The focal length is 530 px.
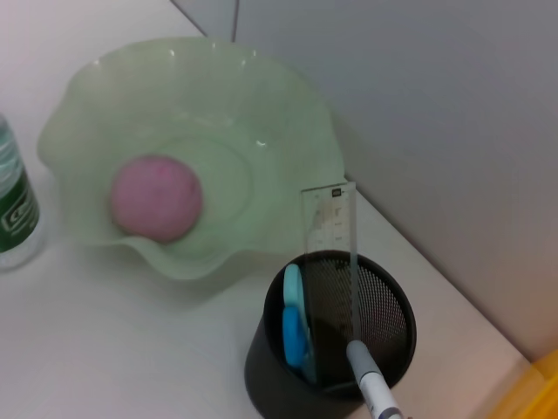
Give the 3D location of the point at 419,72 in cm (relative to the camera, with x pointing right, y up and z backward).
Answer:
(8.8, 9.0, -34.5)

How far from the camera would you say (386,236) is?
43.7 centimetres

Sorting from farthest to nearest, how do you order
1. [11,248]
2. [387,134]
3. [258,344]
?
[387,134]
[11,248]
[258,344]

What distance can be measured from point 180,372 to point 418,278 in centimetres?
19.5

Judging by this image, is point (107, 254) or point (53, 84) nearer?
point (107, 254)

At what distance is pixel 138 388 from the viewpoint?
342 millimetres

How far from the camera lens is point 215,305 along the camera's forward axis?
38.0 cm

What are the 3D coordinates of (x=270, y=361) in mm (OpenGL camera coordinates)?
(-7, -78, -273)

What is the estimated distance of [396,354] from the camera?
28.5 cm

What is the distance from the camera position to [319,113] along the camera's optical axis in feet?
1.394

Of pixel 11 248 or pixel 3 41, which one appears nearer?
pixel 11 248

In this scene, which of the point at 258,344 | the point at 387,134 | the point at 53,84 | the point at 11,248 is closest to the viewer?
the point at 258,344

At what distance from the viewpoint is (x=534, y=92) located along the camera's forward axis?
0.293 m

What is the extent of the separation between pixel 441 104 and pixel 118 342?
0.870 feet

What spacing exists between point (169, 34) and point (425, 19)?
284mm

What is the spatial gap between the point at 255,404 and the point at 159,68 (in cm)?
27.0

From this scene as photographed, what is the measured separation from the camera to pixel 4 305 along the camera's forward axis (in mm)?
356

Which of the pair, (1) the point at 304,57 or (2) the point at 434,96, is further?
(1) the point at 304,57

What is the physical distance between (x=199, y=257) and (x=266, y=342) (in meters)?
0.136

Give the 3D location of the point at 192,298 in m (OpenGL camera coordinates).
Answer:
(-0.067, -0.063, -0.380)

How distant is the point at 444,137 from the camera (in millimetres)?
357

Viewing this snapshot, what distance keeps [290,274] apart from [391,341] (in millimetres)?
71

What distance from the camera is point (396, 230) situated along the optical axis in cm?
44.3
